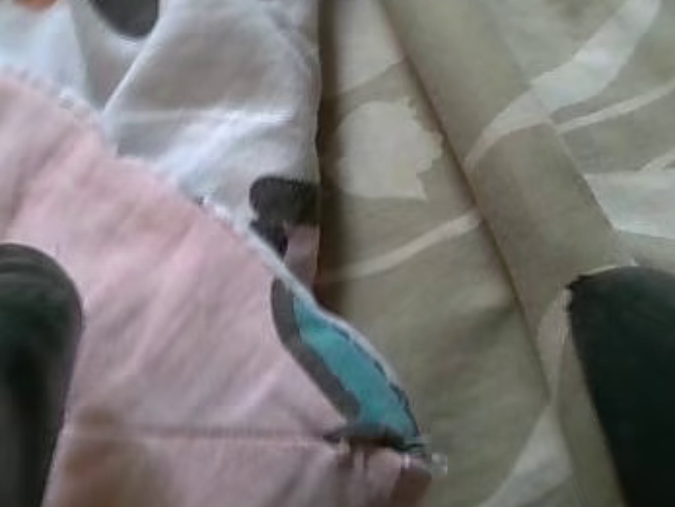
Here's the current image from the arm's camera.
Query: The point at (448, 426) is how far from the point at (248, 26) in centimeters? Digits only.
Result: 10.1
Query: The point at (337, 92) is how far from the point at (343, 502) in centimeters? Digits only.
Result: 10.4
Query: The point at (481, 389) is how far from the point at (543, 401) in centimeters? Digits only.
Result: 1.3
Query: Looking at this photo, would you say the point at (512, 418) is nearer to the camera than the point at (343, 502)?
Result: No
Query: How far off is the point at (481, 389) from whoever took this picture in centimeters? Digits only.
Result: 16.2
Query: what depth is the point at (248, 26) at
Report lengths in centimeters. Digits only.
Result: 18.2
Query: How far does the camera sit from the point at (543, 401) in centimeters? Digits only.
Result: 15.8
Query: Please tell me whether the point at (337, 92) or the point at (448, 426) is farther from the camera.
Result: point at (337, 92)
